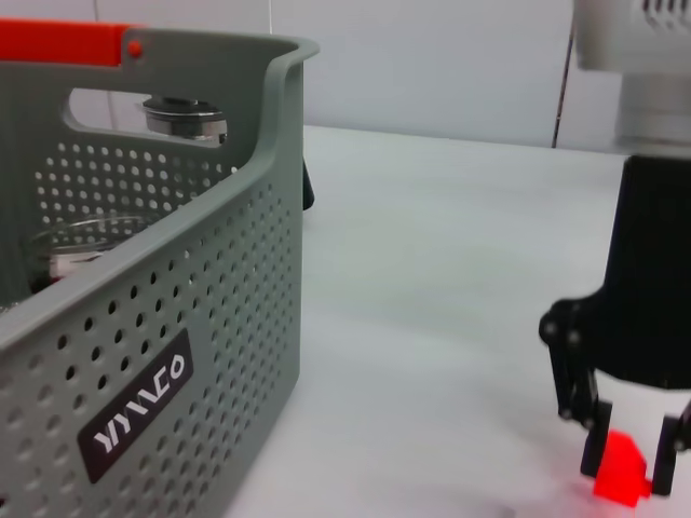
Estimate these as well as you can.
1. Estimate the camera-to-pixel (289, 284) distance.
336 millimeters.
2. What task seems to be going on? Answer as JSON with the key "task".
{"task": "picking up or placing a small red object with the gripper"}
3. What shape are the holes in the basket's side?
The holes in the basket's side are small and round.
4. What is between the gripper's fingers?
A small bright red object is between the black gripper fingers.
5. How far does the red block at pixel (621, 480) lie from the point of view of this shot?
279 millimeters.
